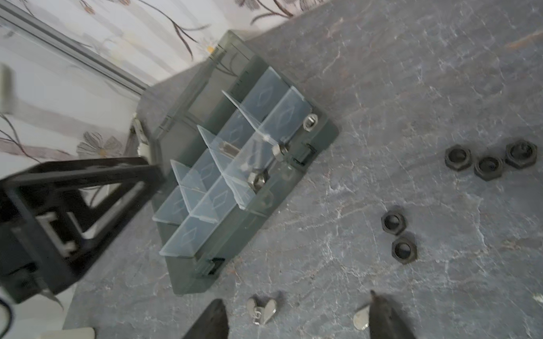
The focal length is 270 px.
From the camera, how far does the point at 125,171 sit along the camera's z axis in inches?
7.86

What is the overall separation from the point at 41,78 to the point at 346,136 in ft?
2.464

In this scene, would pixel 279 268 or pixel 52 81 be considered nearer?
pixel 279 268

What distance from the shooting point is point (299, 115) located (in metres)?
0.372

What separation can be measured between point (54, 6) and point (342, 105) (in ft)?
2.238

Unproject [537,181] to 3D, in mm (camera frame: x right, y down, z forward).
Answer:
(222, 10, 202)

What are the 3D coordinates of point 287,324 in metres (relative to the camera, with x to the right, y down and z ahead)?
(0.020, 0.164, 0.308)

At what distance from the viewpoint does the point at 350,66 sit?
36.4 centimetres

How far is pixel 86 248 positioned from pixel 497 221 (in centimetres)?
31.1

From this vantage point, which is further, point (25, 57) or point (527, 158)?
point (25, 57)

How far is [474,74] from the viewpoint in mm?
257

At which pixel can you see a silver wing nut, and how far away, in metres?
[263,310], 0.317 metres

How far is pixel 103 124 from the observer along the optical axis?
782 millimetres

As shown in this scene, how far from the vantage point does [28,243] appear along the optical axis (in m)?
0.167

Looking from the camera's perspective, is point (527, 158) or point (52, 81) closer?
point (527, 158)

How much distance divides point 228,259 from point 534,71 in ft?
1.304

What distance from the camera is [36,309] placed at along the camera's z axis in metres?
0.656

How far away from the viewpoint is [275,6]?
51.1 cm
